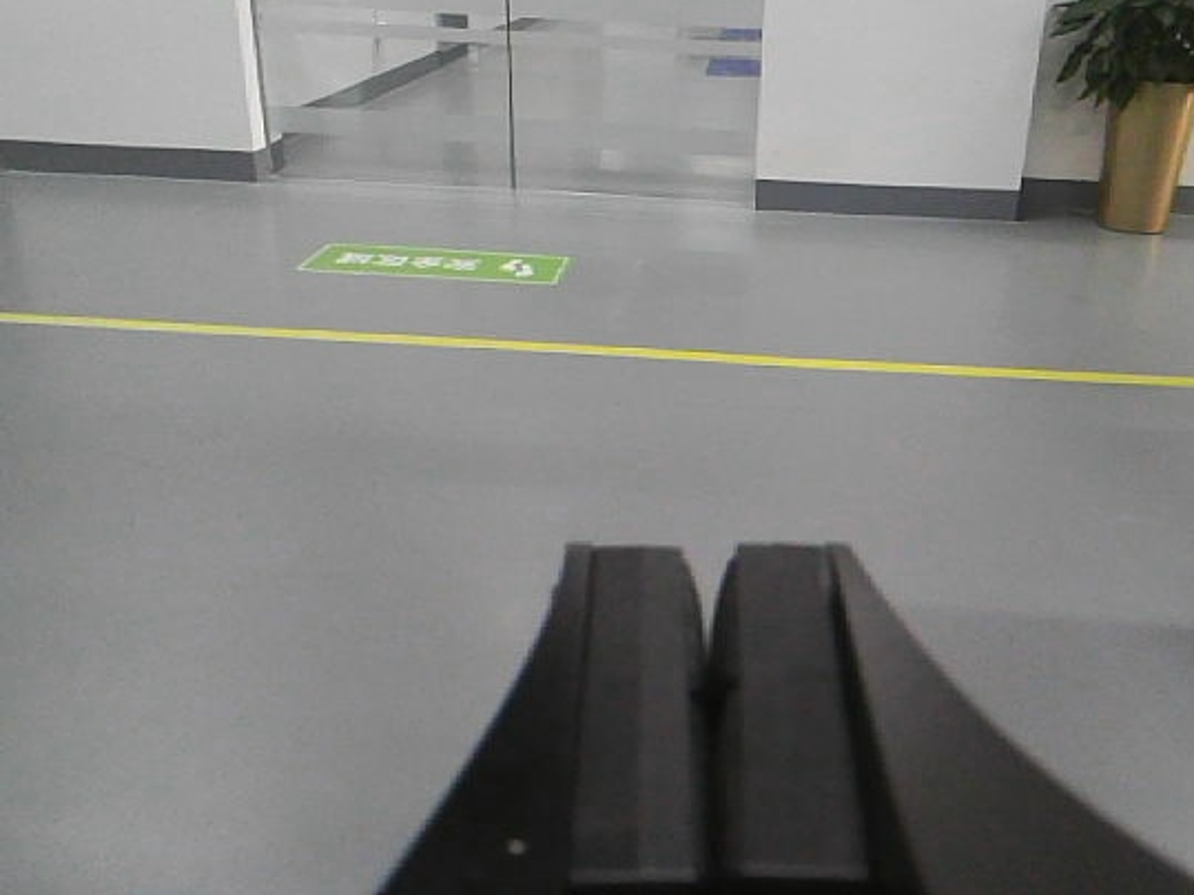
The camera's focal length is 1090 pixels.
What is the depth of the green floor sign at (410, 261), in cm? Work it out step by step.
Real size ≈ 75.5 cm
Edge pixels: (314, 256), (563, 271)
Size in the image = √((563 − 314)² + (271 − 256)²) = 249 px
Distance = focal length × real size / size in the image = 1090 × 75.5 / 249 = 330.5 cm
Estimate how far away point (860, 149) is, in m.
3.93
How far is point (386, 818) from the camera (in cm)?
129.1
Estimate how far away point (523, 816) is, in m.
0.09
